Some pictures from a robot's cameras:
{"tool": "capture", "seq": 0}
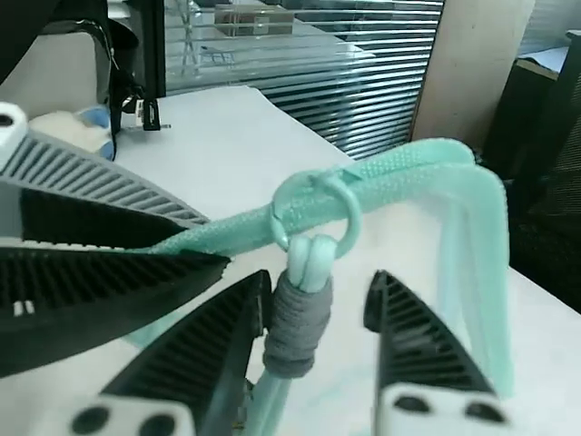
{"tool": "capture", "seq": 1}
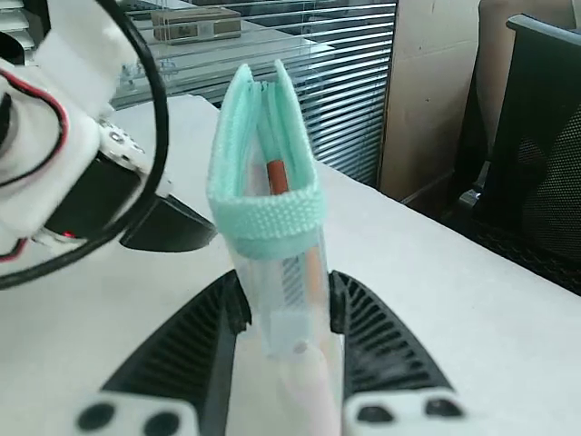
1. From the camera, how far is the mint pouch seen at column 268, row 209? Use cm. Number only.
9.4
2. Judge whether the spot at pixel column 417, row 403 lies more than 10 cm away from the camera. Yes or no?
No.
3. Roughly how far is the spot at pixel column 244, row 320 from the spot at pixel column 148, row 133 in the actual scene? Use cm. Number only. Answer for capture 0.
51.7
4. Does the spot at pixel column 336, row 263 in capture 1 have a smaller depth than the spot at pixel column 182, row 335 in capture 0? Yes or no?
No.
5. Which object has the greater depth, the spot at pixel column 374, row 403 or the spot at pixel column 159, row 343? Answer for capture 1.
spot at pixel column 159, row 343
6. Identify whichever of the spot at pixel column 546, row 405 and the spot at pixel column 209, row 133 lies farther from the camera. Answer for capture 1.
spot at pixel column 209, row 133
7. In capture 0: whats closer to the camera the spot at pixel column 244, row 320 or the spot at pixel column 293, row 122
spot at pixel column 244, row 320
